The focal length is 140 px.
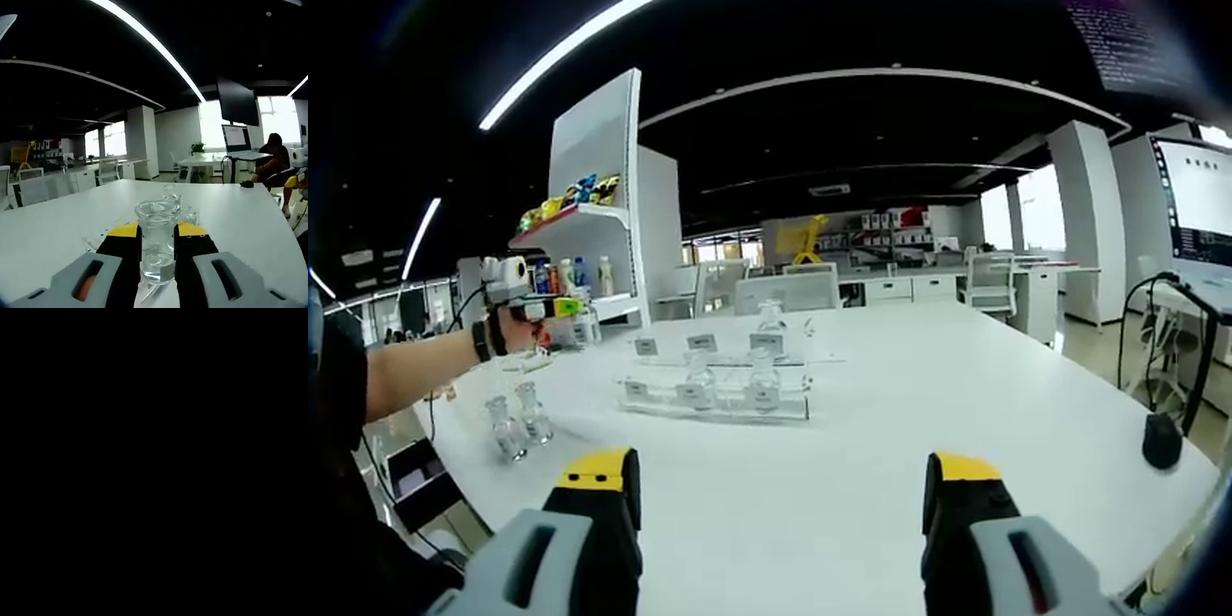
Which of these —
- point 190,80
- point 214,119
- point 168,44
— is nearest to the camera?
point 168,44

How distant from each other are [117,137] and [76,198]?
545.9 cm

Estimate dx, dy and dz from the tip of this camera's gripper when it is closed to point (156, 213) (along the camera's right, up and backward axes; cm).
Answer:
(0.2, 0.6, 2.4)

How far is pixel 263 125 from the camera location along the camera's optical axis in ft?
11.902

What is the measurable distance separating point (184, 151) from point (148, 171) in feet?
5.647

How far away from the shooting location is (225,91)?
819mm

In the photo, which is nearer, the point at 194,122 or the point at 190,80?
the point at 190,80

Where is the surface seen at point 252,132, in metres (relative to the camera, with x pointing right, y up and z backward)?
(3.464, 0.778, -3.825)

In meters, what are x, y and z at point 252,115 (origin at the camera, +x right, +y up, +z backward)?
(0.894, 0.360, -0.961)

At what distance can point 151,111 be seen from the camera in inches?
194.06

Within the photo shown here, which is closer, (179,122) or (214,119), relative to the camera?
(214,119)

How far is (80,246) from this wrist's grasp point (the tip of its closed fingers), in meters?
0.365

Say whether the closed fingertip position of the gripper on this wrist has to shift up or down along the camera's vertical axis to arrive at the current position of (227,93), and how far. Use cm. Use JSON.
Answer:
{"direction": "up", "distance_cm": 50.3}

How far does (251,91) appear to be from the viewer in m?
1.002

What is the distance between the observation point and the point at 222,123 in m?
4.465

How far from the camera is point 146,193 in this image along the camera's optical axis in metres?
0.830

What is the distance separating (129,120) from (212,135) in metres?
3.116

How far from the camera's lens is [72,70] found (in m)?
1.956

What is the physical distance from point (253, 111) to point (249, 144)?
0.330m

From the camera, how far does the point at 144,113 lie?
4583 millimetres

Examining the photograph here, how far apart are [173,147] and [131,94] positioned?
8.960 feet

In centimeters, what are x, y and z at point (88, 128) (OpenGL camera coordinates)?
(-326.0, 129.4, -608.8)

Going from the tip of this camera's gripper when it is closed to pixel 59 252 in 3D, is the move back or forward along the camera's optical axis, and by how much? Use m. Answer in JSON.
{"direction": "forward", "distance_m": 0.119}

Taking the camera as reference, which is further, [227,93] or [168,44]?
[168,44]

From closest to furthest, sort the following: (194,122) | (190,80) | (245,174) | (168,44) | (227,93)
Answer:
(227,93), (168,44), (190,80), (245,174), (194,122)

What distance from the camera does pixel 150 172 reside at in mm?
4614

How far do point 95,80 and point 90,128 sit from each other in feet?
12.211
